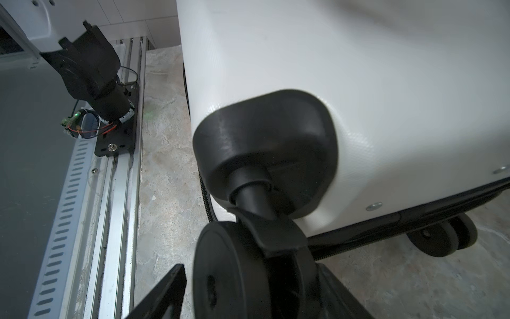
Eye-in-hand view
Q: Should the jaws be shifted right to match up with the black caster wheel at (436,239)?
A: Yes.
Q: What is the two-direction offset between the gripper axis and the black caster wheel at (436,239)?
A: Aligning the claw with the black caster wheel at (436,239) in the end effector's frame takes 0.249 metres right and 0.097 metres down.
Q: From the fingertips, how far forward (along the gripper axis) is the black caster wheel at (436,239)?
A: To be level with the black caster wheel at (436,239), the gripper must still advance 0.112 metres.
